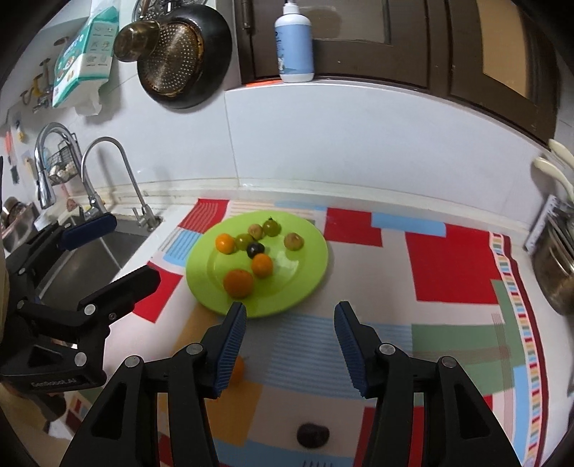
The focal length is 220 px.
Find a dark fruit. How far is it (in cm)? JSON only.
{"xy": [254, 248], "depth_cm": 32.6}
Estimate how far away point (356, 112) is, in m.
0.293
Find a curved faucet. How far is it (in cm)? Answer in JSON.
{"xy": [148, 218], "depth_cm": 44.1}
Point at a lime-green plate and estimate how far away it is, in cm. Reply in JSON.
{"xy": [297, 271], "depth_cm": 31.0}
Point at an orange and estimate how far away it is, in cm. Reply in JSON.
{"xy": [238, 281], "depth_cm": 27.1}
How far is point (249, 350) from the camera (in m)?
0.237
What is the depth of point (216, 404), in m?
0.186
